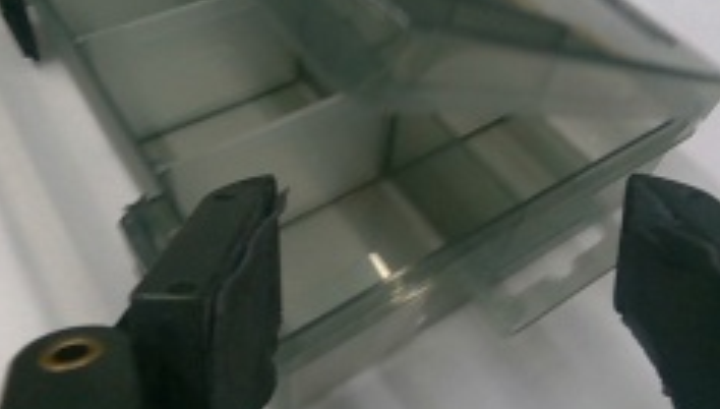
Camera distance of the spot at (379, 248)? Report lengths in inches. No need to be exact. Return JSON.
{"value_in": 7}
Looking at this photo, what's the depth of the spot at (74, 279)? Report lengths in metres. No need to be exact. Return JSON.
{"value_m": 0.17}
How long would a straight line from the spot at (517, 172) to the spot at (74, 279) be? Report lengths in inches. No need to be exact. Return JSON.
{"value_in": 5}
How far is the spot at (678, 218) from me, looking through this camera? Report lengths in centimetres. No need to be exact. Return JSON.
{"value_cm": 8}
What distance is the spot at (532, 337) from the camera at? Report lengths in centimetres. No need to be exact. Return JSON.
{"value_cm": 17}
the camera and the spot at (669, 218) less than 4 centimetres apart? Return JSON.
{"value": false}
